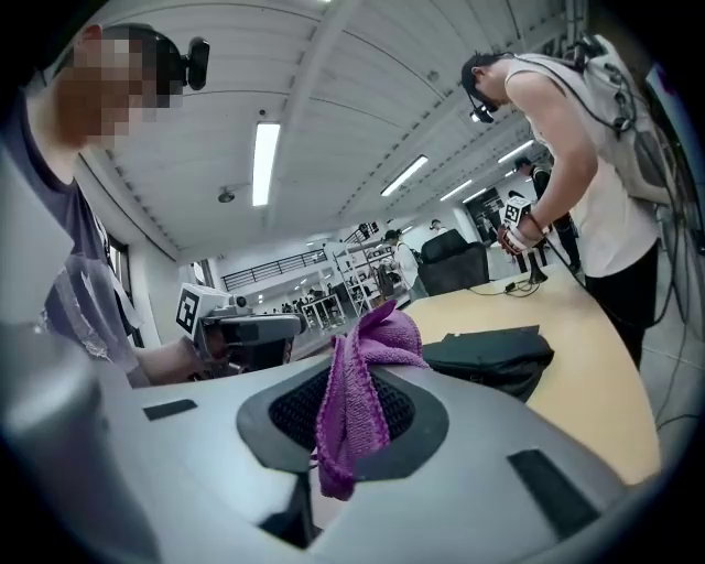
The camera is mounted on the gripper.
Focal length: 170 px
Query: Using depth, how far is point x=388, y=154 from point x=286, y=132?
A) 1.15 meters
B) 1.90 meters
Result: B
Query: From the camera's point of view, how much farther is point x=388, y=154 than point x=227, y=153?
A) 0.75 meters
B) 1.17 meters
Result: B
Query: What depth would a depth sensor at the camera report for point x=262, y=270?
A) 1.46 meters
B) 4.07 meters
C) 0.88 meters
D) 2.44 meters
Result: B
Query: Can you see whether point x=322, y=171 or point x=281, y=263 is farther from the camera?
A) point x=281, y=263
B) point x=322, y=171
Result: A
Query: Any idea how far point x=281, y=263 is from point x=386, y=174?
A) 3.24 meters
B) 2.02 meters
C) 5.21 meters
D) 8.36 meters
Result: A
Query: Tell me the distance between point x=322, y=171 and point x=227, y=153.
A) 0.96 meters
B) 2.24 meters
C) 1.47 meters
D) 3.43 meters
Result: C
